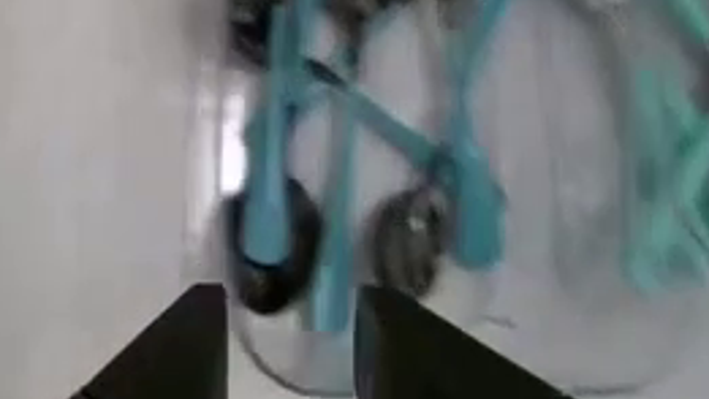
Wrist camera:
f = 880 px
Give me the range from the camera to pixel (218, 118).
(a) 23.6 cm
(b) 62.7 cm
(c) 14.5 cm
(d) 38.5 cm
(d)
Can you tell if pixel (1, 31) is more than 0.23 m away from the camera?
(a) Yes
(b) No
(a)
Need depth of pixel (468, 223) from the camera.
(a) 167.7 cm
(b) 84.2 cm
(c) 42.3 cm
(c)
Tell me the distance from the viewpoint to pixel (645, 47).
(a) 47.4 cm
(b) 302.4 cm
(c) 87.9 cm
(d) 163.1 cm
(a)
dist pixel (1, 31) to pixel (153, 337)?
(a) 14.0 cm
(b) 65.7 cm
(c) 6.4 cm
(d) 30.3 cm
(d)
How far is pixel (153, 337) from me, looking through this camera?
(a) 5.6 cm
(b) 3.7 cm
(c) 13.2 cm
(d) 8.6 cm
(d)
